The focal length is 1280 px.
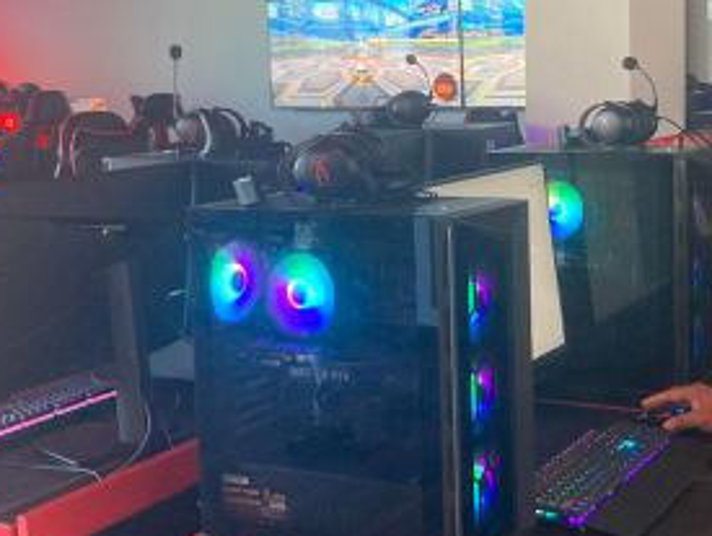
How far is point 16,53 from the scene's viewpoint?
9.76 m

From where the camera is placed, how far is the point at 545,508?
1897 millimetres

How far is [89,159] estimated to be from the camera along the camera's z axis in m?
5.63

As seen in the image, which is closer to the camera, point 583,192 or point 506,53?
point 583,192

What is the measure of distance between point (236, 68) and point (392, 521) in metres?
7.27

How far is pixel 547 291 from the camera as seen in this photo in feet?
7.60

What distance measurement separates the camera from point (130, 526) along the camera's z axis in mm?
2882

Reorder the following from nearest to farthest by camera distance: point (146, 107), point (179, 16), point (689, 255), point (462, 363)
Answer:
point (462, 363) < point (689, 255) < point (146, 107) < point (179, 16)

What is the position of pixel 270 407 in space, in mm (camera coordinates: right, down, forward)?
(-116, 192, 1801)

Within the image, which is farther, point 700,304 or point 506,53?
point 506,53

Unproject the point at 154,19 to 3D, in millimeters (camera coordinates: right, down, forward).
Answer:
(-1397, -1734, 9059)

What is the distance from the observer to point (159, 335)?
2361mm

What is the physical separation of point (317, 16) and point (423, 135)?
519 cm

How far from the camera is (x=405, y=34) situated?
800cm

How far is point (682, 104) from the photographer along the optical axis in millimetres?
3850

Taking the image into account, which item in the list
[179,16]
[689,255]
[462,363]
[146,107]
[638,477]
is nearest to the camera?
[462,363]

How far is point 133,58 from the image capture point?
919cm

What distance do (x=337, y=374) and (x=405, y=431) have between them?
0.12 metres

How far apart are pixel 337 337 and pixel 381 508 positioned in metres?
0.24

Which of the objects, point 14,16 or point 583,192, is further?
point 14,16

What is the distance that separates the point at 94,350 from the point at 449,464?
940 millimetres

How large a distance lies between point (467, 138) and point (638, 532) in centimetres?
166

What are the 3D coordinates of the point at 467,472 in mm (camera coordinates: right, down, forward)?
(147, 268, 1688)
